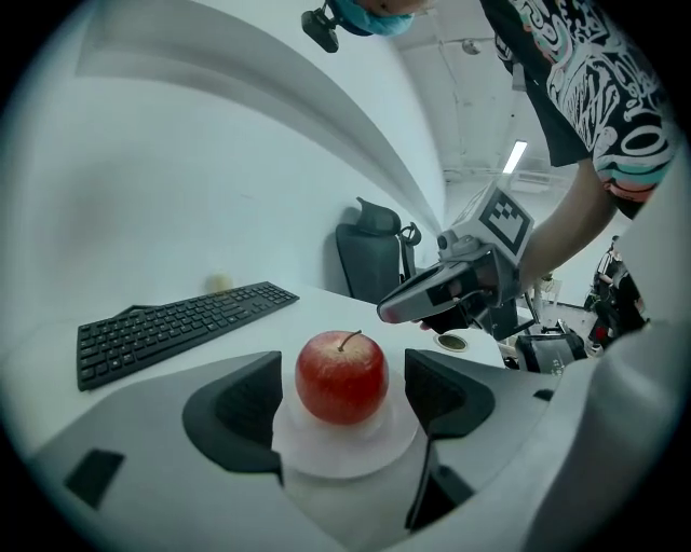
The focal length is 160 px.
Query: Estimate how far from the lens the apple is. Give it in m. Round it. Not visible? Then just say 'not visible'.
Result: Depth: 0.09 metres.
